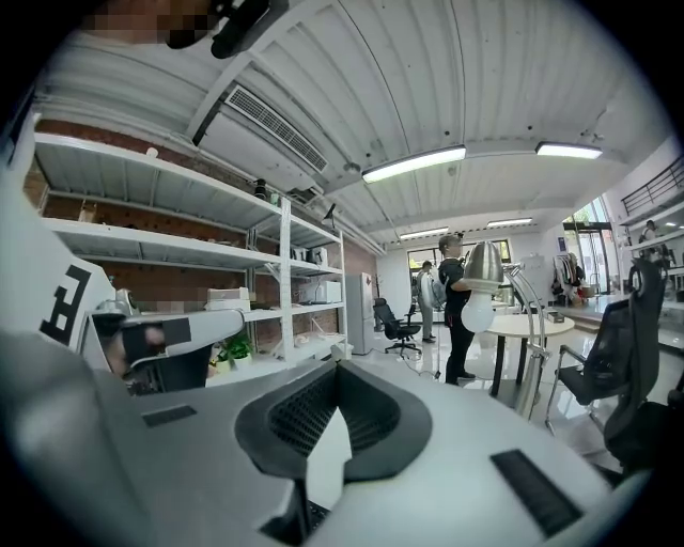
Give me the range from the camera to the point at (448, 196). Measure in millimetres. 2676 mm
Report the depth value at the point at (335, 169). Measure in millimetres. 2105 mm
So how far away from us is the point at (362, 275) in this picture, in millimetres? 2925 mm
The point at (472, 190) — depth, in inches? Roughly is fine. 94 in
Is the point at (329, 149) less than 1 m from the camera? No
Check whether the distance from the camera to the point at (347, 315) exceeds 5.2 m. No
